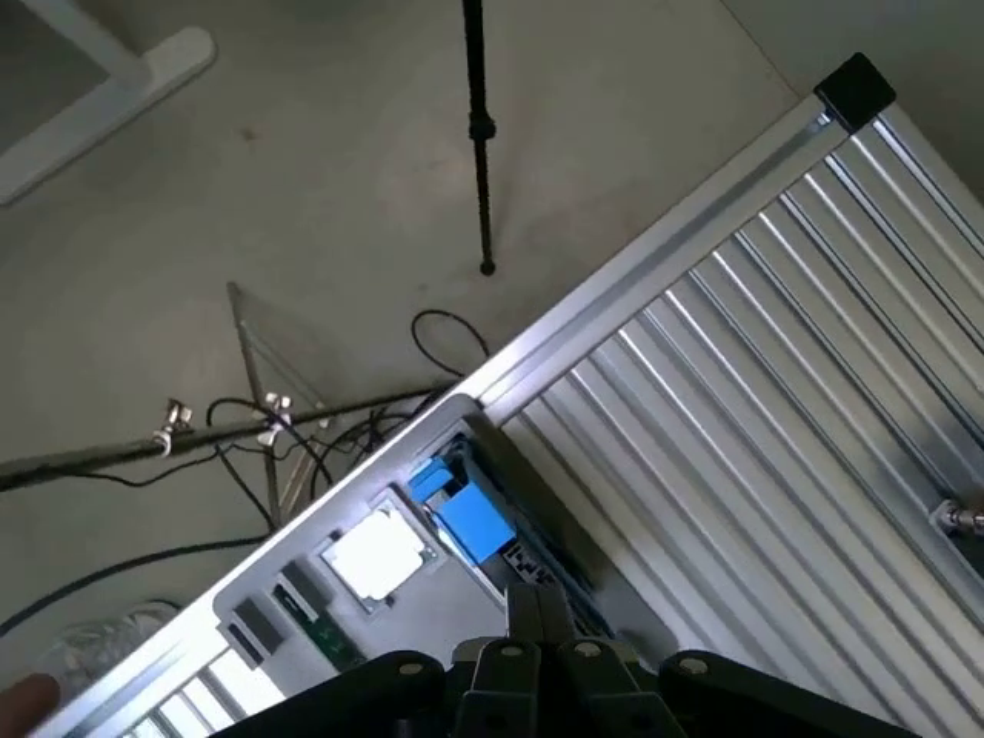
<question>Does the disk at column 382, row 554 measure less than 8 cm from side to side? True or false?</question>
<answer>true</answer>
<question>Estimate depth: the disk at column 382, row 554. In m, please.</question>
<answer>The depth is 0.361 m.</answer>
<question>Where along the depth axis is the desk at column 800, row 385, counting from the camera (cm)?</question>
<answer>38.6 cm, roughly.</answer>
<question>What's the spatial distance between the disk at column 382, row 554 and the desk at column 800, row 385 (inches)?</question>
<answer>roughly 11.2 in</answer>
